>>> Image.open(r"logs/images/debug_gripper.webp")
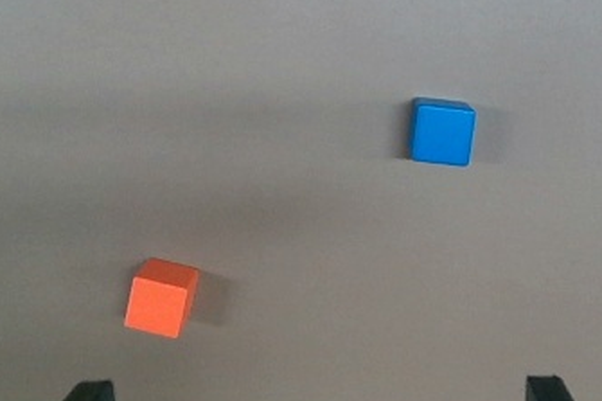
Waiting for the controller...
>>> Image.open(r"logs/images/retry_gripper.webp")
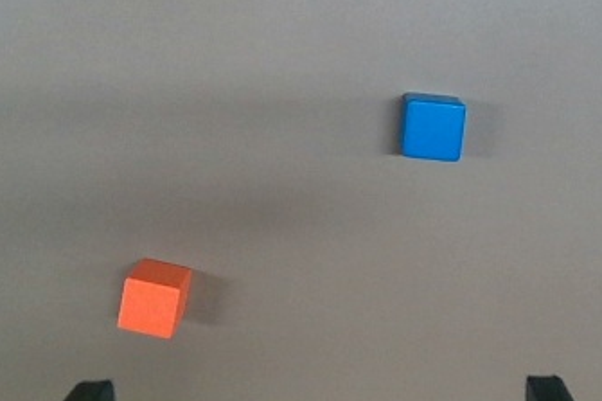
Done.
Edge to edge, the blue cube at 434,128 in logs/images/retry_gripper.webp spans 55 mm.
